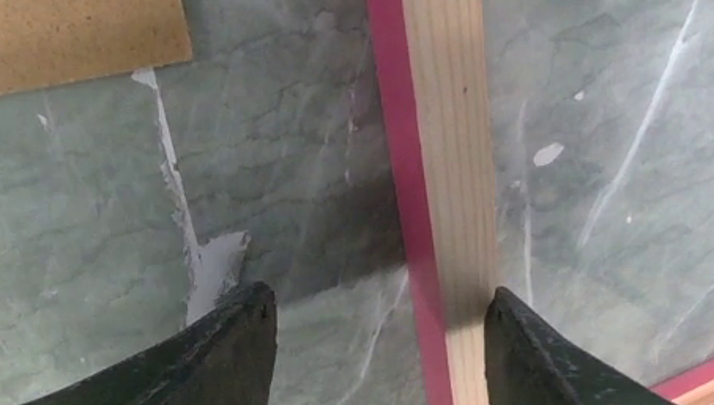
Depth estimate for the spot at pixel column 304, row 287, please. (Unit: centimeters) 15.6 centimeters
Depth estimate for the spot at pixel column 692, row 57, please. (Unit: centimeters) 16.4 centimeters
Depth estimate for the spot at pixel column 554, row 314, please. (Unit: centimeters) 18.9 centimeters
Depth estimate for the spot at pixel column 215, row 84, please. (Unit: centimeters) 12.8 centimeters
Depth estimate for the spot at pixel column 278, row 101, please. (Unit: centimeters) 13.4 centimeters
Depth estimate for the spot at pixel column 479, row 323, please. (Unit: centimeters) 15.6 centimeters
